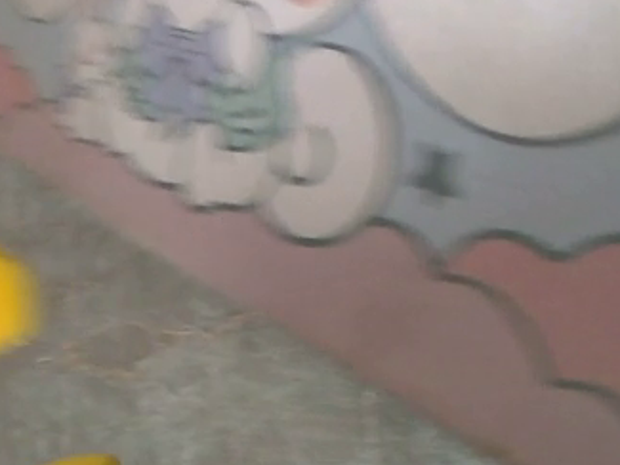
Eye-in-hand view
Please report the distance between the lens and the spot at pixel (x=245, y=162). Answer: approx. 88 millimetres
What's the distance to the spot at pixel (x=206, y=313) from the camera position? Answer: approx. 217 millimetres
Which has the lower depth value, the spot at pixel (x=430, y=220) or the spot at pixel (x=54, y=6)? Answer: the spot at pixel (x=430, y=220)
